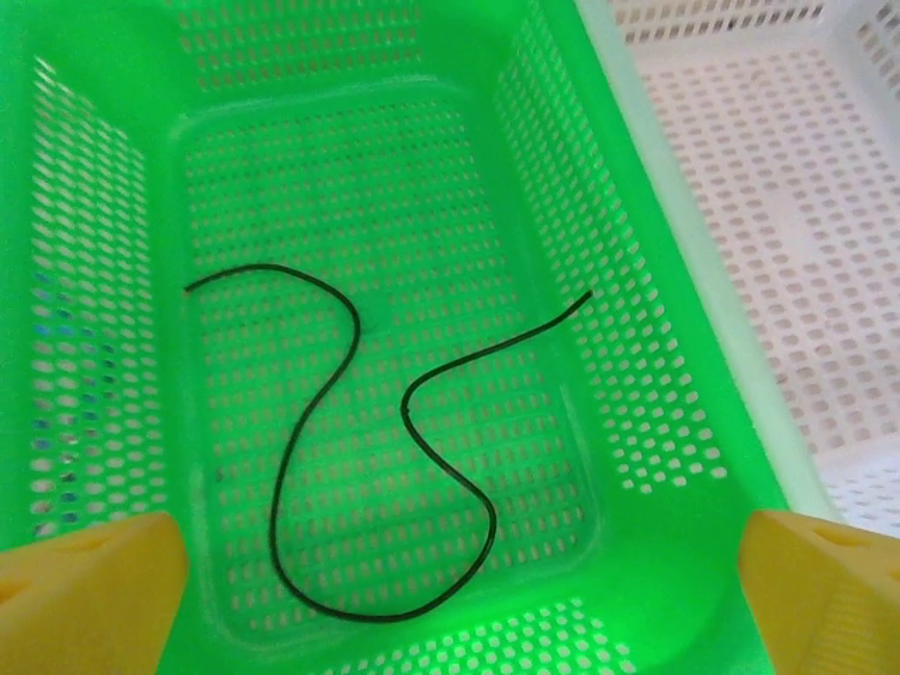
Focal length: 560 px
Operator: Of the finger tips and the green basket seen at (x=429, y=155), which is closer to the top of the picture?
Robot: the green basket seen at (x=429, y=155)
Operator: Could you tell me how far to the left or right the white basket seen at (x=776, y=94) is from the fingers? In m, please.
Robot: right: 0.209
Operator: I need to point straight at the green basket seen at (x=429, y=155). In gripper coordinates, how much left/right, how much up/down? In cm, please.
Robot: left: 1.6; up: 2.7
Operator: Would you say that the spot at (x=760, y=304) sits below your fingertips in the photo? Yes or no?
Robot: no
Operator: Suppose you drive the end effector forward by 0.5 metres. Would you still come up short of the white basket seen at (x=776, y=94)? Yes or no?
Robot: no
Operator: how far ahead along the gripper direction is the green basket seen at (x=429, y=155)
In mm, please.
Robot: 274
